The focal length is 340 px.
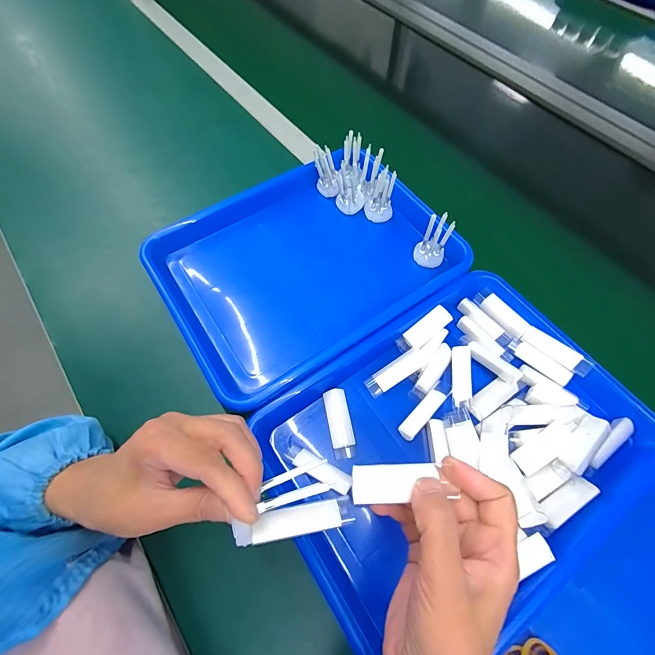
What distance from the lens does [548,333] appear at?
1.185 feet

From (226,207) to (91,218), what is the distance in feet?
2.572

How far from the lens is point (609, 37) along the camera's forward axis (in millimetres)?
902

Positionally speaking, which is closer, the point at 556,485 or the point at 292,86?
the point at 556,485

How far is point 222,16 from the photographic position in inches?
52.23

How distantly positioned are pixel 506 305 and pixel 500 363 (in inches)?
2.86

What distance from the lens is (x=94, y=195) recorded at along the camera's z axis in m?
0.918

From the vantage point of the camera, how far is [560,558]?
0.897 feet

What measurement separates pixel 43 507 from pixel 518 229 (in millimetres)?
2079

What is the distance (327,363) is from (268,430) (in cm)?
8.6

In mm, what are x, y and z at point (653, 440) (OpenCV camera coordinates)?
(300, 104, 315)

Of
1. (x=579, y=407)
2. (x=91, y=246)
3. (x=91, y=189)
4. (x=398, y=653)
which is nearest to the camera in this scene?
(x=398, y=653)

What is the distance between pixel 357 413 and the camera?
344 mm

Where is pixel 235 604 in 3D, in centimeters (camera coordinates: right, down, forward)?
(-7.7, 23.2, 28.7)

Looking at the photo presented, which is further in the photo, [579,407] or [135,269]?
[135,269]

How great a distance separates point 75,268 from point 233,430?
115.6cm

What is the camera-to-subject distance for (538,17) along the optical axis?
1025 millimetres

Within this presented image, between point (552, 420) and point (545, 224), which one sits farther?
point (545, 224)

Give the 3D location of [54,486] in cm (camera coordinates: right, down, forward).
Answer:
(-18.5, 10.8, 23.0)

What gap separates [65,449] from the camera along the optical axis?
0.258 metres

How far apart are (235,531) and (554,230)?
197.3cm

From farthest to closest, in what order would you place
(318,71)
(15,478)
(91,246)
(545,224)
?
1. (545,224)
2. (318,71)
3. (91,246)
4. (15,478)

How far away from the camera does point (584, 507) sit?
296 mm
